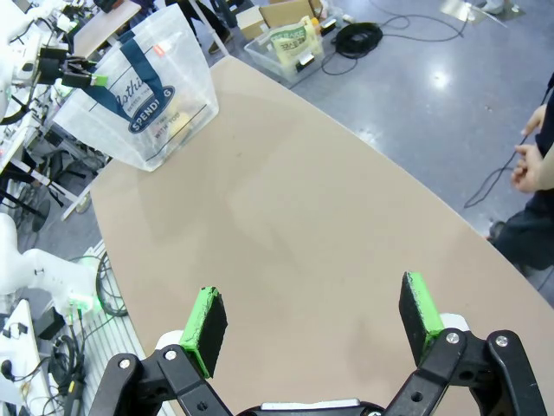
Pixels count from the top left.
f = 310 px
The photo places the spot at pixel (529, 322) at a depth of thirty-five centimetres.
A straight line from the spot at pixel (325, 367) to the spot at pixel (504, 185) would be one hundred forty-nine centimetres long.
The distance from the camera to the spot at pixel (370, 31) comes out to two hundred fourteen centimetres.
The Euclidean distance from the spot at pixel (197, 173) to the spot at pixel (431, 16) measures two hundred sixty-three centimetres.
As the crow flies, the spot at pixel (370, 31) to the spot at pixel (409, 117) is ninety-six centimetres.
